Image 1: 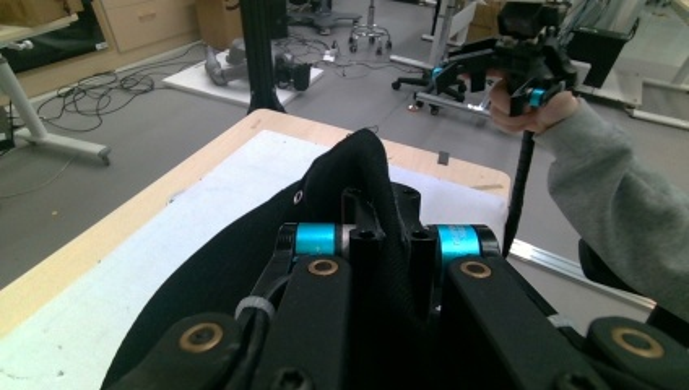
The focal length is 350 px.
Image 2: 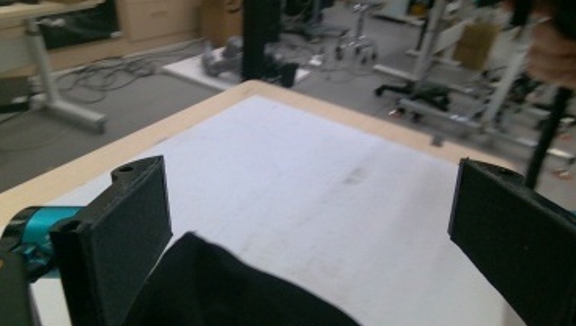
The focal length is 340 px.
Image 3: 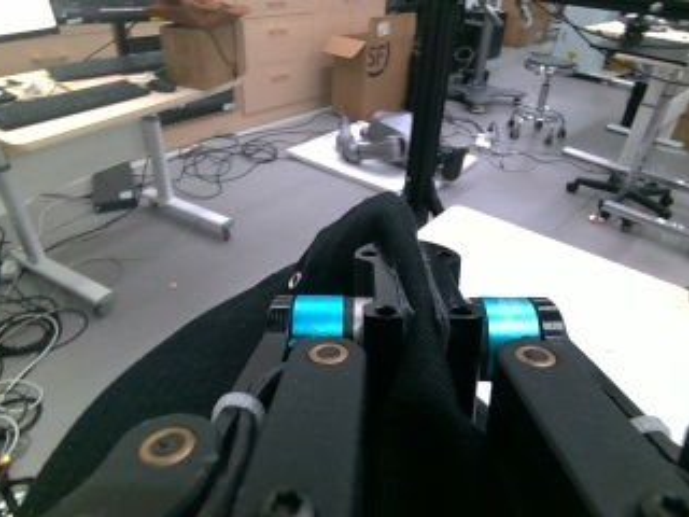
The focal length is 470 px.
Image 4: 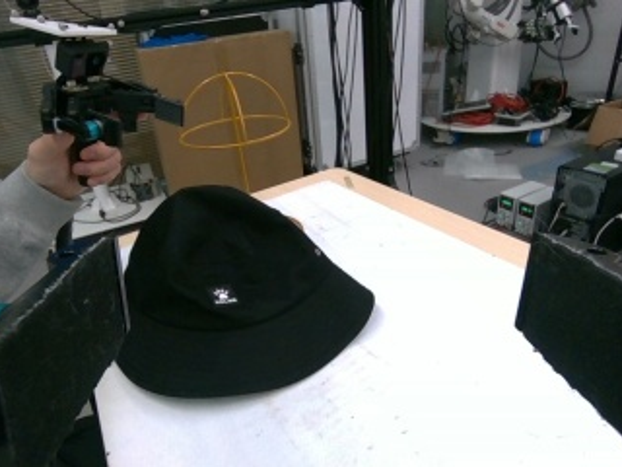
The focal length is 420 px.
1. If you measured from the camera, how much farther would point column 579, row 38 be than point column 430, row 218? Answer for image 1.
1.82 meters
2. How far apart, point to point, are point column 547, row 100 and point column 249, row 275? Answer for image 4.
3.41 meters
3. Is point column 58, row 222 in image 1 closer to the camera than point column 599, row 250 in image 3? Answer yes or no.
yes
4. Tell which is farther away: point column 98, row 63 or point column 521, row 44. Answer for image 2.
point column 98, row 63
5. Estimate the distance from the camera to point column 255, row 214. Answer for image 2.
0.44 meters
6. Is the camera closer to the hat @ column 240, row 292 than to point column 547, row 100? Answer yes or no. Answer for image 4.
yes
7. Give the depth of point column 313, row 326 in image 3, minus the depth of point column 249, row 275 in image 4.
-0.39 meters
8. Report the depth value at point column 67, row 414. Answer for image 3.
1.27 meters
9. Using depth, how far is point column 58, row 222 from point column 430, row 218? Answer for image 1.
1.52 meters
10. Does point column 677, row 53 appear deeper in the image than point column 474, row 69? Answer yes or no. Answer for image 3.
no
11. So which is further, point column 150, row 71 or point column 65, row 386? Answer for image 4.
point column 150, row 71
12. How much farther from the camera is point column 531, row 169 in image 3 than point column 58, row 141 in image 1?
0.98 meters
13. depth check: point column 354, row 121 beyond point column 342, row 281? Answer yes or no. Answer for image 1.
yes
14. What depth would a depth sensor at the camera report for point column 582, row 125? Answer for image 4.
3.16 meters
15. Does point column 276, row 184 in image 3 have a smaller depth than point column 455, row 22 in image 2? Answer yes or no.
yes
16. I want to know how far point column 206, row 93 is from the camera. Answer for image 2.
2.25 meters
